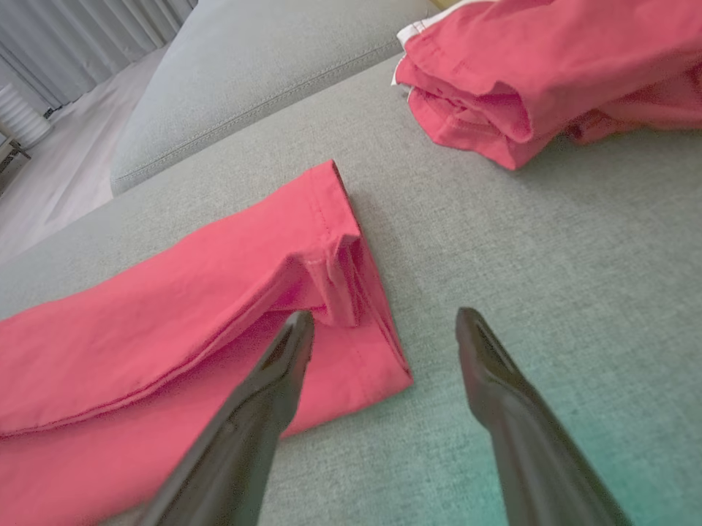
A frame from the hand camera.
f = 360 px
the garment at pixel [130, 329] vs point [86, 467] farther: the garment at pixel [130, 329]
lens-to-point [17, 74] distance: 308.2 centimetres
point [553, 96] depth from viewpoint: 13.1 centimetres
point [641, 378] camera depth: 10.4 centimetres
more remote of point [80, 408] and point [164, 33]: point [164, 33]
